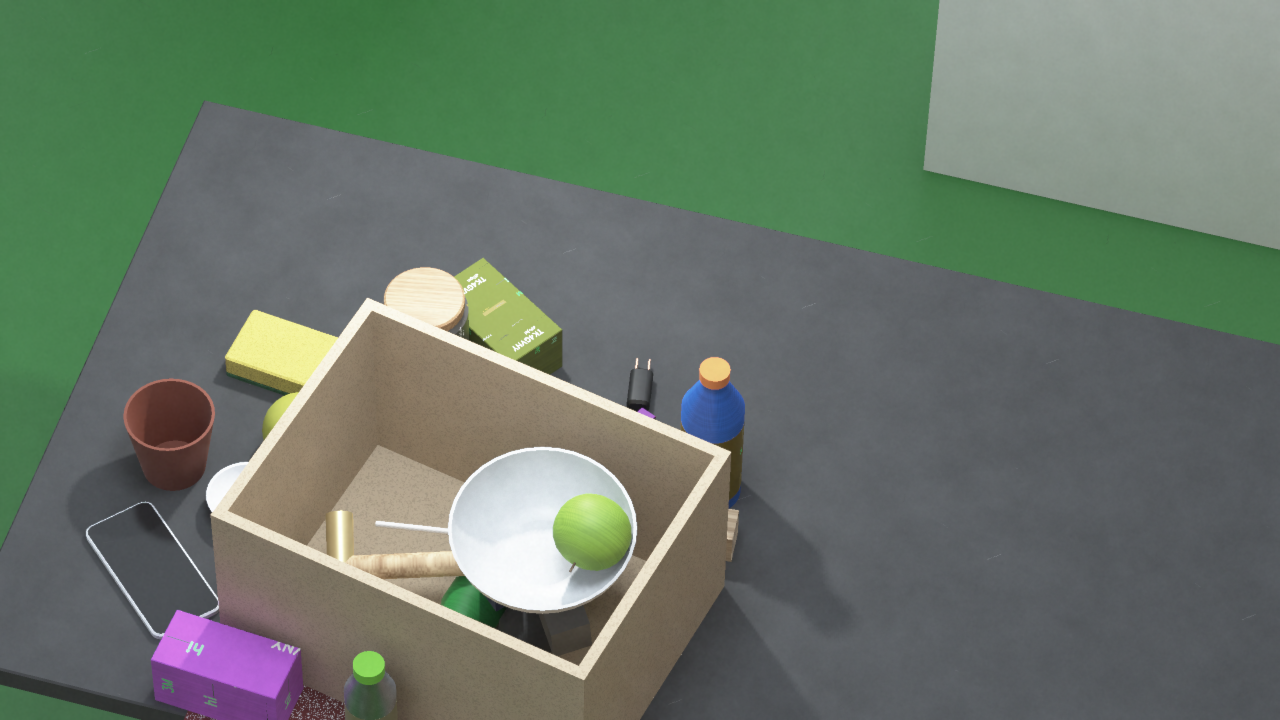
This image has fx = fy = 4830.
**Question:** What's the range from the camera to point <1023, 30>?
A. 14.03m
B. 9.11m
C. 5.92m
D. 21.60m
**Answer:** C.

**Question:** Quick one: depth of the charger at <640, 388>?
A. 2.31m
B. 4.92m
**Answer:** B.

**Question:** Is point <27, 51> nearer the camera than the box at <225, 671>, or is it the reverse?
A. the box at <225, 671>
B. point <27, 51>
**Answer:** A.

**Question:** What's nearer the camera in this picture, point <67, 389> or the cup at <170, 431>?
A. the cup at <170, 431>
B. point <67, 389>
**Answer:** A.

